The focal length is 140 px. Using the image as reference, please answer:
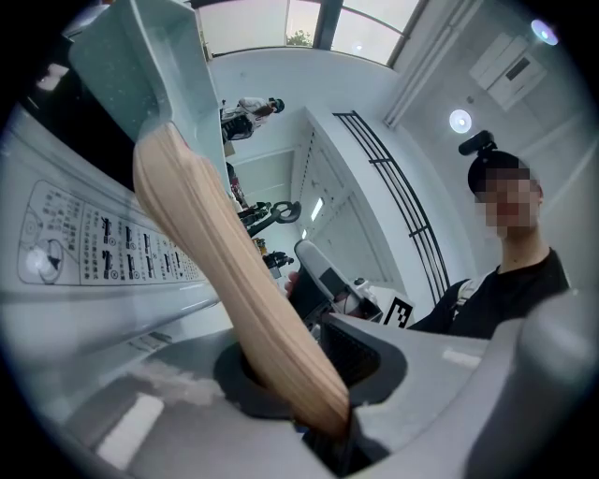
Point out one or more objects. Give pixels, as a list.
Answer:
- pan [140, 65]

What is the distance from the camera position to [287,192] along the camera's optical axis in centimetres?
443.0

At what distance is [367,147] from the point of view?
2332 mm

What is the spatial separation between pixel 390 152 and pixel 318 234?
276.4 centimetres

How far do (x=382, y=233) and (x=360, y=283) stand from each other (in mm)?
1995

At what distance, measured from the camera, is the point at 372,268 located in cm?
259.5

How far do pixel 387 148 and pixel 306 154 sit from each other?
1.97 m

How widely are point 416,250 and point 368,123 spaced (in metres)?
2.90

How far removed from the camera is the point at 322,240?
161.24 inches

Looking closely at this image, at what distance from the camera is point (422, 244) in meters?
2.03

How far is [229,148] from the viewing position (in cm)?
235.9

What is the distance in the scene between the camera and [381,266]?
236.6 centimetres

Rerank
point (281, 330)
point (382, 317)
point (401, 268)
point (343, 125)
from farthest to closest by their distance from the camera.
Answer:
point (343, 125) → point (401, 268) → point (382, 317) → point (281, 330)

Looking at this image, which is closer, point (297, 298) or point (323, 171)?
point (297, 298)

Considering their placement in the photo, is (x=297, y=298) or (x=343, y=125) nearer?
(x=297, y=298)

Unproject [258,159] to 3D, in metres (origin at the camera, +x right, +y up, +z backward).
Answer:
(-1.039, 1.970, -3.052)

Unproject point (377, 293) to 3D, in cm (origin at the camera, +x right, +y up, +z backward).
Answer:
(10.3, -7.1, -17.2)

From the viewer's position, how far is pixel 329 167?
9.074ft
